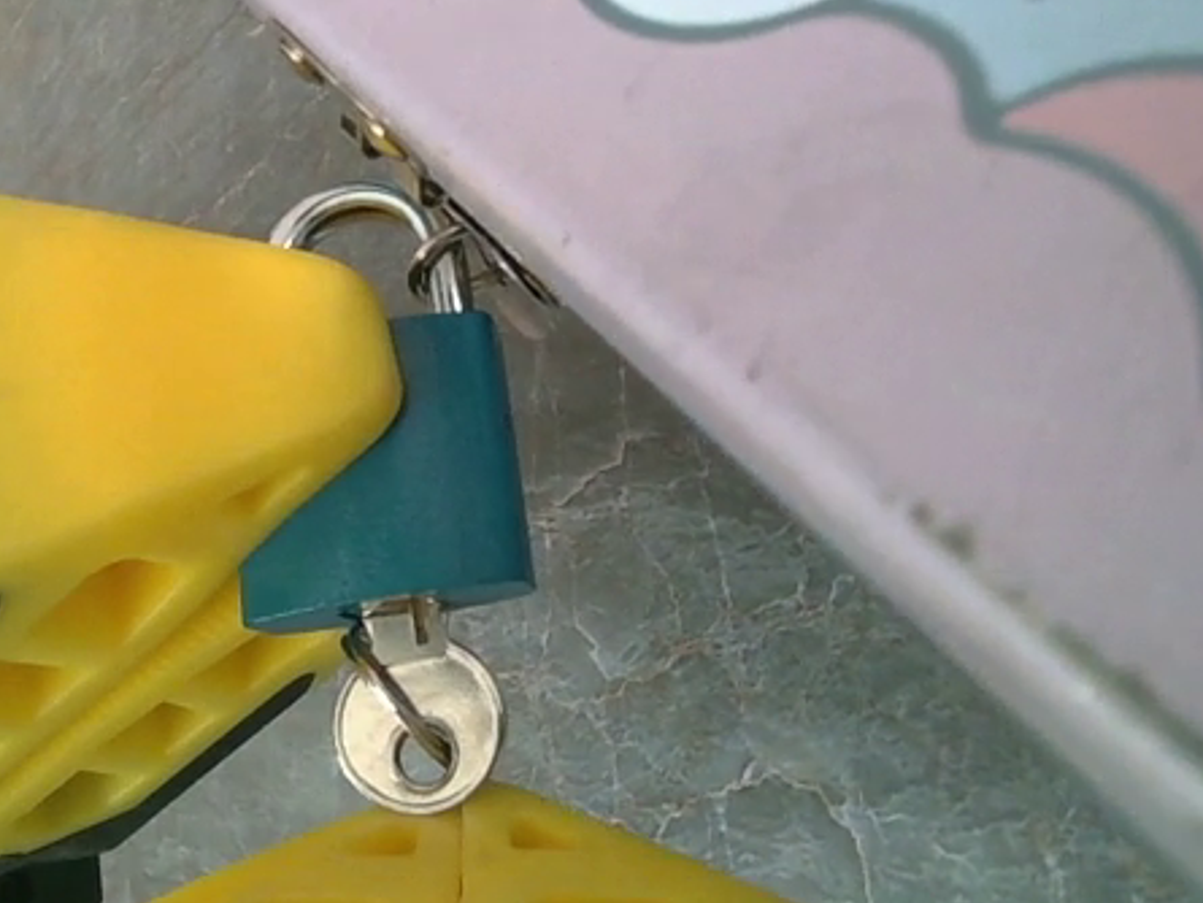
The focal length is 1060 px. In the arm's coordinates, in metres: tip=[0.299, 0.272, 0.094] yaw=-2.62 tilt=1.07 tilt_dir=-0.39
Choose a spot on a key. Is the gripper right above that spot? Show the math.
Key: at (420, 731)
Going straight down, the gripper lands at: (893, 811)
Error right in the picture ≈ 0.004 m
Error up in the picture ≈ 0.008 m
Picture right, in the arm's axes = (cos(yaw), sin(yaw)) = (cos(-2.62), sin(-2.62)) = (-0.867, -0.498)
Picture up, in the arm's axes = (-sin(yaw), cos(yaw)) = (0.498, -0.867)
Move = error right · picture right + error up · picture up = 0.004 · (-0.867, -0.498) + 0.008 · (0.498, -0.867) = (0.001, -0.009) m
Goal = tip + move = (0.299, 0.272) + (0.001, -0.009) = (0.300, 0.263) m
Distance to move = √(0.001² + (-0.009)²) = 0.009 m
Lined up (within 0.02 m)? 0.009 < 0.02, so yes
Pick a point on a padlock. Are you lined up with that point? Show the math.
Padlock: at (404, 485)
Going straight down, the gripper lands at: (893, 811)
Error right in the picture ≈ 0.008 m, after correcting for the viewing angle (in raw pixels, the point is left of the landing spot)
Error up in the picture ≈ 0.028 m
Picture right, in the arm's axes = (cos(yaw), sin(yaw)) = (cos(-2.62), sin(-2.62)) = (-0.867, -0.498)
Picture up, in the arm's axes = (-sin(yaw), cos(yaw)) = (0.498, -0.867)
Move = error right · picture right + error up · picture up = 0.008 · (-0.867, -0.498) + 0.028 · (0.498, -0.867) = (0.007, -0.028) m
Goal = tip + move = (0.299, 0.272) + (0.007, -0.028) = (0.306, 0.244) m
Distance to move = √(0.007² + (-0.028)²) = 0.029 m
Lined up (within 0.02 m)? 0.029 ≥ 0.02, so no
